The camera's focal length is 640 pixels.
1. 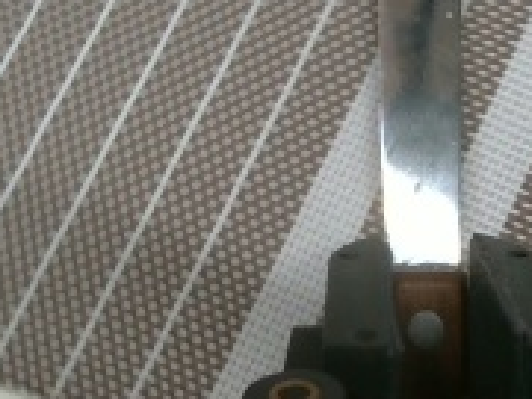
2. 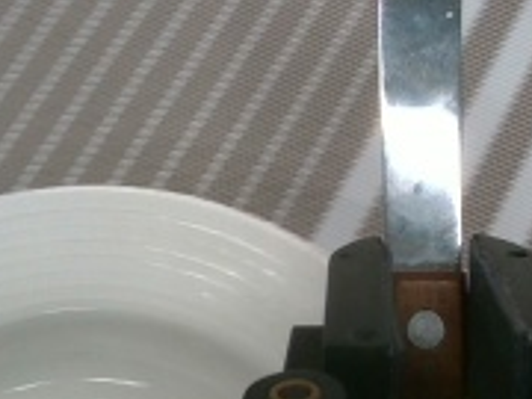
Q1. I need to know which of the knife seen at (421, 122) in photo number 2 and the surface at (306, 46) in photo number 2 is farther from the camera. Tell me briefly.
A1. The surface at (306, 46) in photo number 2 is the more distant one.

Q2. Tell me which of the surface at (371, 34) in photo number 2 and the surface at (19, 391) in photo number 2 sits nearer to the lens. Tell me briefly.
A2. The surface at (19, 391) in photo number 2 is nearer the lens.

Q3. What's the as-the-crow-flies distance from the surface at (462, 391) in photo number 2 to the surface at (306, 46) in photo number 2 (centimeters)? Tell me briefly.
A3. Close to 14.8 cm.

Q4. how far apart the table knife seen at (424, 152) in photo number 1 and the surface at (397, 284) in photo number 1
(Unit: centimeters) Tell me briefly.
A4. 2.0 cm or so.

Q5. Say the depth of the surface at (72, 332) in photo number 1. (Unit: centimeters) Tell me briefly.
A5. 11.8 cm or so.

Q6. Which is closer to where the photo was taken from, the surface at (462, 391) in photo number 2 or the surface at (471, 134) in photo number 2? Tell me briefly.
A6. Looks like the surface at (462, 391) in photo number 2.

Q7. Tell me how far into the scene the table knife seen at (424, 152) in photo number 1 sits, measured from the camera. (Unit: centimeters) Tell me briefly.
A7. 9.2 cm.

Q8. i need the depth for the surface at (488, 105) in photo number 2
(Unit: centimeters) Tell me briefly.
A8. Depth: 19.2 cm.

